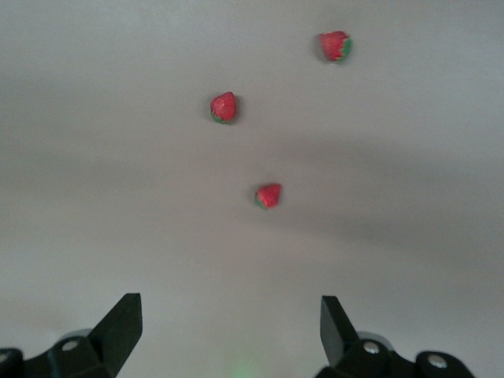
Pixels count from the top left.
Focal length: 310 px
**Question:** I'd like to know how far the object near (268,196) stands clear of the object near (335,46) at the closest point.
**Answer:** 16 centimetres

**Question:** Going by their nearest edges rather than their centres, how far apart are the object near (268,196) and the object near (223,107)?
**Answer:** 10 centimetres

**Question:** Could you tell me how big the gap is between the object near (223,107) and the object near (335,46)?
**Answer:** 11 centimetres

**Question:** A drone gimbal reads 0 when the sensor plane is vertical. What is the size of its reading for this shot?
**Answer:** 68°

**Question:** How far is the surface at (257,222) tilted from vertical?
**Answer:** 90°

